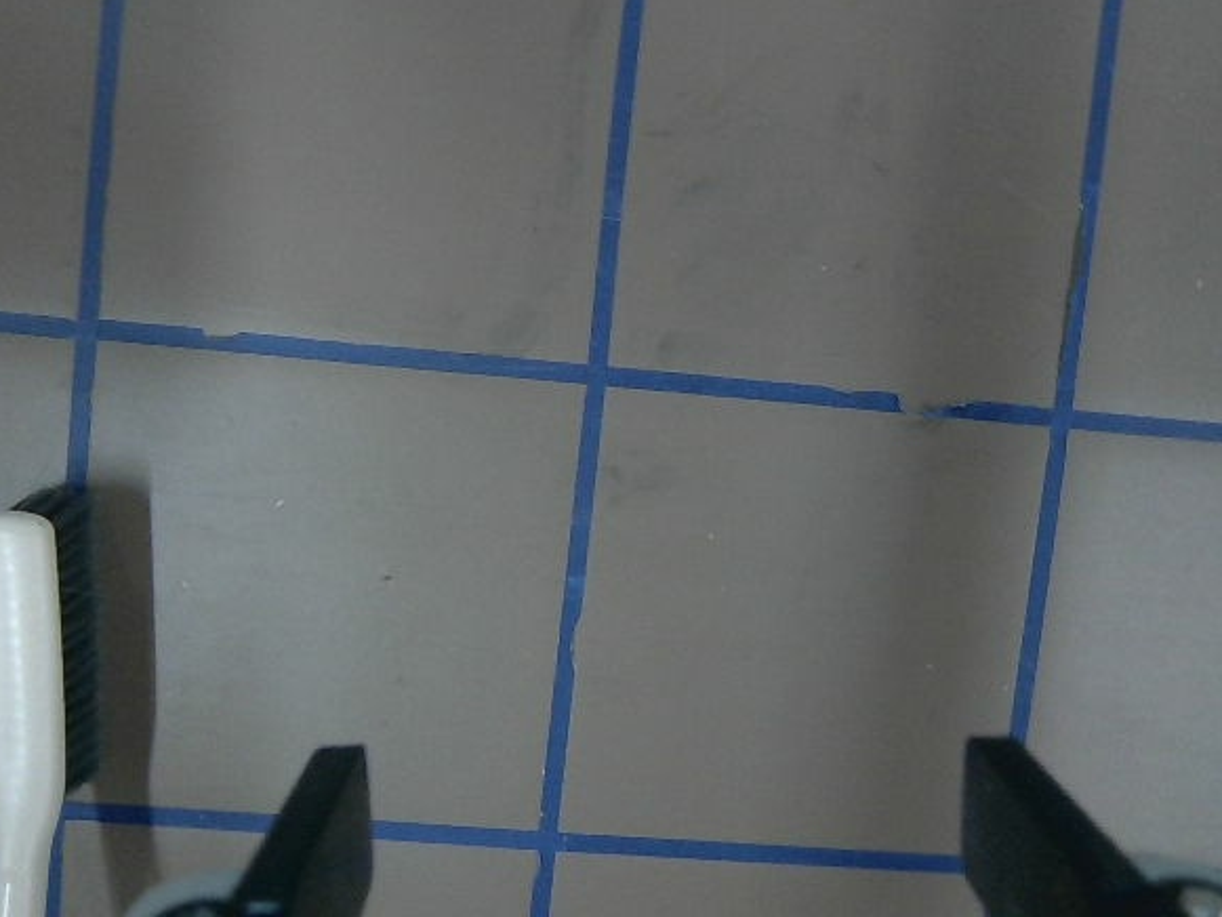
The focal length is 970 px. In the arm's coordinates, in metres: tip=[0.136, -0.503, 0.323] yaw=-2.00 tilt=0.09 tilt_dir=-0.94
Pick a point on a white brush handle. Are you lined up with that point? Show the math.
White brush handle: at (9, 547)
Where the gripper would land: (588, 522)
Error right in the picture: about -0.250 m
Error up in the picture: about 0.002 m
Picture right, in the arm's axes = (cos(yaw), sin(yaw)) = (cos(-2.00), sin(-2.00)) = (-0.416, -0.909)
Picture up, in the arm's axes = (-sin(yaw), cos(yaw)) = (0.909, -0.416)
Move = error right * picture right + error up * picture up = -0.250 * (-0.416, -0.909) + 0.002 * (0.909, -0.416) = (0.106, 0.226) m
Target = tip + move = (0.136, -0.503) + (0.106, 0.226) = (0.242, -0.277) m
Distance to move = sqrt(0.106^2 + 0.226^2) = 0.250 m
Lined up (within 0.02 m)? 0.250 >= 0.02, so no
